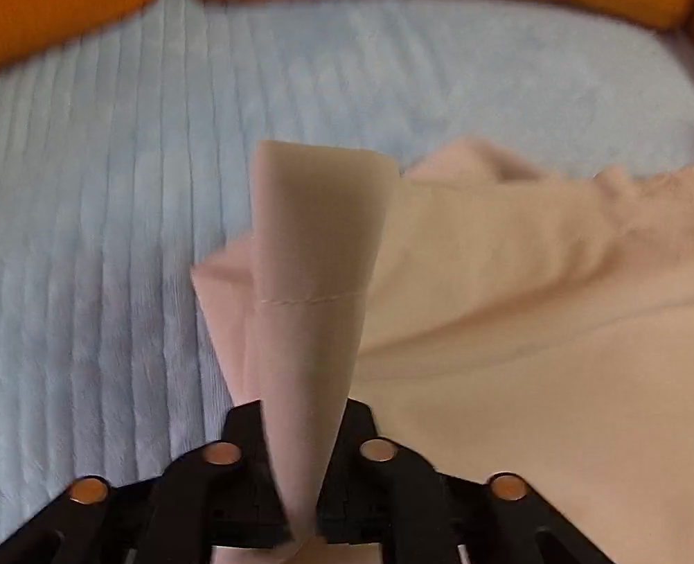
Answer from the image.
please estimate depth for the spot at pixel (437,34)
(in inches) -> 11 in
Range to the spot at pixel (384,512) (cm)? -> 7 cm
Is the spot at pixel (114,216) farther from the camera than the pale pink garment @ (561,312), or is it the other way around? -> the spot at pixel (114,216)
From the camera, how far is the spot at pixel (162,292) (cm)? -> 20 cm
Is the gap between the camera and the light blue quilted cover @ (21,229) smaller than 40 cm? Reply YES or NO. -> YES
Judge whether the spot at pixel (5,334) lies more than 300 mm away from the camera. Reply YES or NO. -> NO
